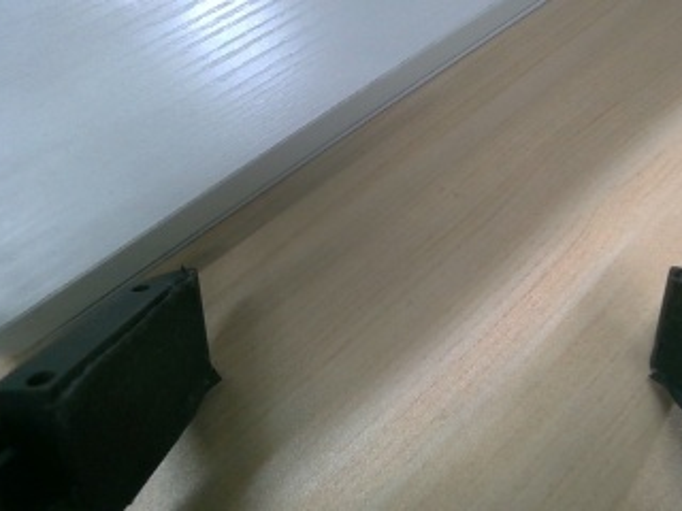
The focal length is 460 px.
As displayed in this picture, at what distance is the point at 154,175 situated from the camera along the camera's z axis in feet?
0.436

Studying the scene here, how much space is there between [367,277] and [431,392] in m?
0.034

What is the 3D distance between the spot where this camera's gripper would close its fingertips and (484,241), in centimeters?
2.8

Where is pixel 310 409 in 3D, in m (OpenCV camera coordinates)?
(-0.007, 0.037, 0.112)

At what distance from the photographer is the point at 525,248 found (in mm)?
125

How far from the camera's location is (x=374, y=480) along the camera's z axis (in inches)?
4.13

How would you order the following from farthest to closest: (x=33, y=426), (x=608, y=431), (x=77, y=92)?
(x=77, y=92) > (x=608, y=431) > (x=33, y=426)

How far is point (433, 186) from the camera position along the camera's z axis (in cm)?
13.6

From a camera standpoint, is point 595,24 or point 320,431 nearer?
point 320,431

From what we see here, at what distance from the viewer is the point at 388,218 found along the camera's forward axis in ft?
0.435

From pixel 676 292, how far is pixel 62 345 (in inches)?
4.03

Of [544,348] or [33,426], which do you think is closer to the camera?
[33,426]

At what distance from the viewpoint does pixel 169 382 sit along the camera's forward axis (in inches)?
3.15

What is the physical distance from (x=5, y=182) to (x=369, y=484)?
12.6 centimetres

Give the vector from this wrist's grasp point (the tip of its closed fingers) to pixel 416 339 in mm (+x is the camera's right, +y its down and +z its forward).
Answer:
(-1, 14, 5)

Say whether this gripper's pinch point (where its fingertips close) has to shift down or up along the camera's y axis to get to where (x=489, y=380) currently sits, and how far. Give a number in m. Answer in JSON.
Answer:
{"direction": "down", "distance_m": 0.023}

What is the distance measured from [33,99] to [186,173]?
0.187 ft

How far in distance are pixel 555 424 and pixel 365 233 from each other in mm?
69

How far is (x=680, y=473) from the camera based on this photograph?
0.099 m

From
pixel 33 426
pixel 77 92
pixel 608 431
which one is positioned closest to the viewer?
pixel 33 426

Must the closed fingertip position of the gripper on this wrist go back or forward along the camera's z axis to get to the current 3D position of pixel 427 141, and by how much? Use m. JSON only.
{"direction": "forward", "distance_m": 0.031}

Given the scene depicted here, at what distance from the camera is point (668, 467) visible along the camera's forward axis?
100mm

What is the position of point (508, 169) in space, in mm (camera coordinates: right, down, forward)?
(51, -26, 136)

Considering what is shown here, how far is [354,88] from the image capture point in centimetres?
14.3

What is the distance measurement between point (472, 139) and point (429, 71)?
0.030m

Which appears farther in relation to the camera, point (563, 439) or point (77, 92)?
point (77, 92)

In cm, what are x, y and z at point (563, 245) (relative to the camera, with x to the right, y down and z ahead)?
(6.3, -0.3, 12.5)
